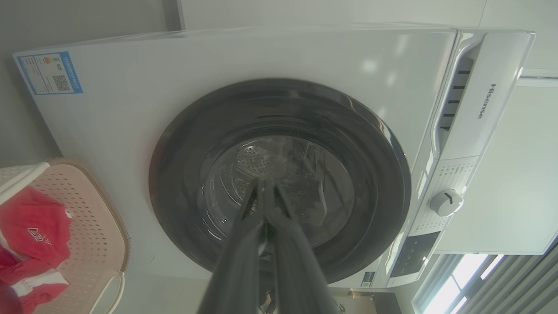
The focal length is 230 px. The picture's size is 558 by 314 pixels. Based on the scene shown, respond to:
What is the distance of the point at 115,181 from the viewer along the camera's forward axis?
0.478 meters

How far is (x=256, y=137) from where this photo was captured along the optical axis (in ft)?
1.320

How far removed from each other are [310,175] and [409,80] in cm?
23.5

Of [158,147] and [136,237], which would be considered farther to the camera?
[136,237]

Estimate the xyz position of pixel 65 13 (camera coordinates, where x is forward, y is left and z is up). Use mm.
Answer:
(501, 485, 330)

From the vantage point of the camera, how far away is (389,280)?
0.609 m

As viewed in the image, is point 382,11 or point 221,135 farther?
point 382,11

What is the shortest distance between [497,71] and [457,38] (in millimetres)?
90

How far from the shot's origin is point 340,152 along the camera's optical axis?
0.405 metres

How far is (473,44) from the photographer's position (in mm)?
340

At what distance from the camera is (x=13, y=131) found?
1.275 ft

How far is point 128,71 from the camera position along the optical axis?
36.7 centimetres

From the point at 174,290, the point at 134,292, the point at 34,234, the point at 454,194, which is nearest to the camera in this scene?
the point at 34,234

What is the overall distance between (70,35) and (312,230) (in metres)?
0.714

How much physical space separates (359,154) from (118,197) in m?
0.512

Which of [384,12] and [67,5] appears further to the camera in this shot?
[384,12]

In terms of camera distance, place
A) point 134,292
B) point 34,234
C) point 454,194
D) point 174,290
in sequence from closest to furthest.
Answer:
point 34,234 → point 454,194 → point 134,292 → point 174,290

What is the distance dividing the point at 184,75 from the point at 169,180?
18.5 cm

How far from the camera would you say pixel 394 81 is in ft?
1.187

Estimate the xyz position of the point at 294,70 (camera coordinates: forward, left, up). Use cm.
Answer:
(35.5, -2.4, 12.9)

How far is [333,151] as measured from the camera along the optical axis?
0.408 meters

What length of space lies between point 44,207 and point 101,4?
21.92 inches

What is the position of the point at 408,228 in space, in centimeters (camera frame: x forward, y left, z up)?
(51.0, -28.3, -15.5)
